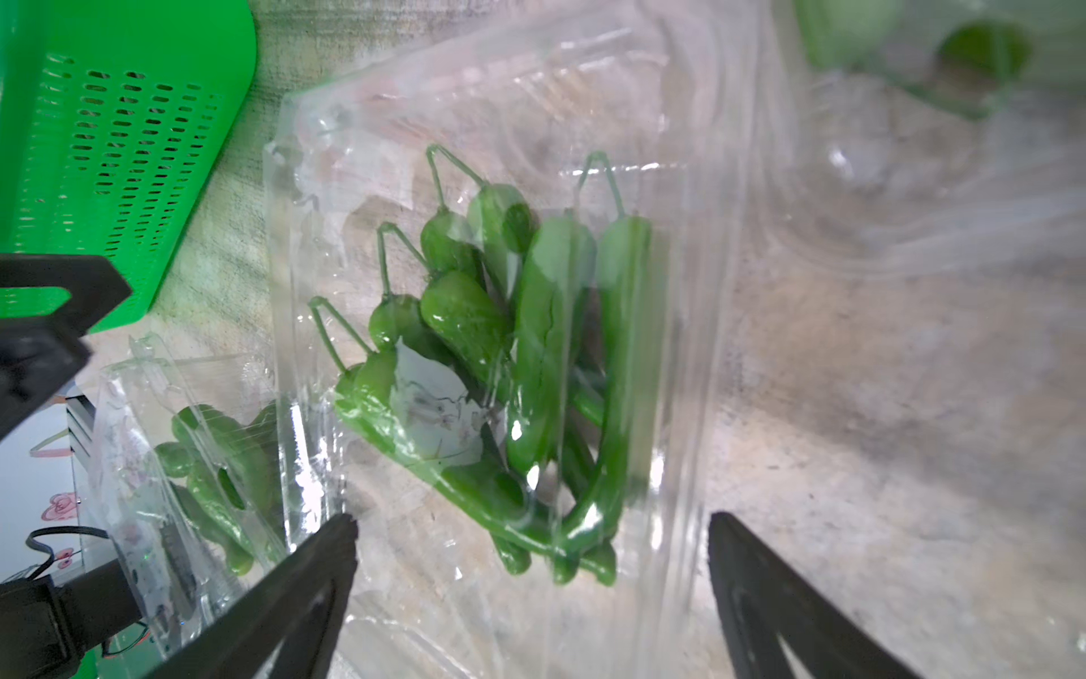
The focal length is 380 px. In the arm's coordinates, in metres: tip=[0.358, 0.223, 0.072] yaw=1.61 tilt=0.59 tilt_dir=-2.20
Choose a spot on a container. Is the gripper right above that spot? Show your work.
Container: at (628, 81)
Going straight down, the gripper lands at: (563, 503)
Gap right in the image ≈ 0.006 m
Gap up in the image ≈ 0.124 m
Image right, in the arm's axes = (cos(yaw), sin(yaw)) = (cos(1.61), sin(1.61)) = (-0.039, 0.999)
Image up, in the arm's axes = (-sin(yaw), cos(yaw)) = (-0.999, -0.039)
Move = gap right × image right + gap up × image up = 0.006 × (-0.039, 0.999) + 0.124 × (-0.999, -0.039) = (-0.124, 0.001) m
New position = tip + move = (0.358, 0.223) + (-0.124, 0.001) = (0.234, 0.224) m
Length of the move = √((-0.124)² + 0.001²) = 0.124 m
Lined up (within 0.02 m)? 0.124 ≥ 0.02, so no
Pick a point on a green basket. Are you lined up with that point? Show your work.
Green basket: at (126, 78)
Going straight down, the gripper lands at: (563, 503)
Gap right in the image ≈ -0.214 m
Gap up in the image ≈ 0.146 m
Image right, in the arm's axes = (cos(yaw), sin(yaw)) = (cos(1.61), sin(1.61)) = (-0.039, 0.999)
Image up, in the arm's axes = (-sin(yaw), cos(yaw)) = (-0.999, -0.039)
Move = gap right × image right + gap up × image up = -0.214 × (-0.039, 0.999) + 0.146 × (-0.999, -0.039) = (-0.138, -0.219) m
New position = tip + move = (0.358, 0.223) + (-0.138, -0.219) = (0.220, 0.004) m
Length of the move = √((-0.138)² + (-0.219)²) = 0.259 m
Lined up (within 0.02 m)? 0.259 ≥ 0.02, so no
